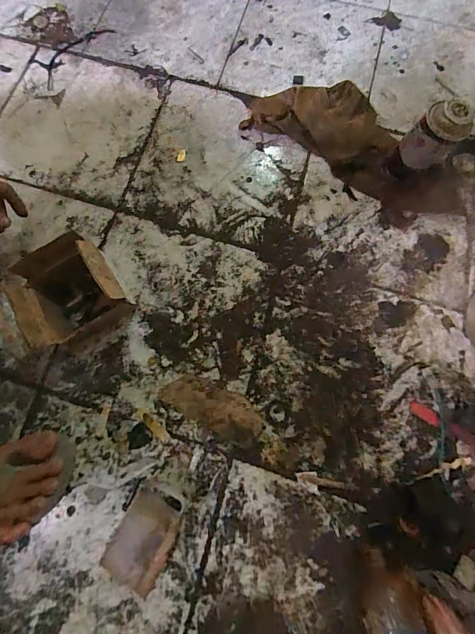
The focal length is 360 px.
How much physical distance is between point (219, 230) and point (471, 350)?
44.0 centimetres

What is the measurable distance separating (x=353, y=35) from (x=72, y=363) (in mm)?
827

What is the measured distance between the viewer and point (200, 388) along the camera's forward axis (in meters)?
0.597

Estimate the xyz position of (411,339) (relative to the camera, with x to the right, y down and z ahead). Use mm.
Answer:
(273, 19, 614)

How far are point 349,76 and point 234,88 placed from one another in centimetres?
23.6

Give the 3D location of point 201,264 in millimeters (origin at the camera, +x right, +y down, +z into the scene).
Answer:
(-64, -99, 607)

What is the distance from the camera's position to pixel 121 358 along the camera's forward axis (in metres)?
0.593

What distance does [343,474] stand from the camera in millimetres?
595

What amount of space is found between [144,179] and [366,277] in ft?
1.402

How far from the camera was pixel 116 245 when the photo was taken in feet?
1.990

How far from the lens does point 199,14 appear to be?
2.099ft

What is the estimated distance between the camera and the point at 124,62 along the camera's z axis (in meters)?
0.632

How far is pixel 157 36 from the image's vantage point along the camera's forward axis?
64.1cm

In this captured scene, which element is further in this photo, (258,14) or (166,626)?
(258,14)

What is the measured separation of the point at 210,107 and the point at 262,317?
41.2 cm

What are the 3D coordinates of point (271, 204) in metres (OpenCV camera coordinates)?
(0.060, -0.211, 0.617)

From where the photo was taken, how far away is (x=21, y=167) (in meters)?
0.609

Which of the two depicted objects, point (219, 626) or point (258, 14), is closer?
point (219, 626)

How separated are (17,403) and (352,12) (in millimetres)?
972

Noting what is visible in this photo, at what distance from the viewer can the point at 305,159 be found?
62.3 cm

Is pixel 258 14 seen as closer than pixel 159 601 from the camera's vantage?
No
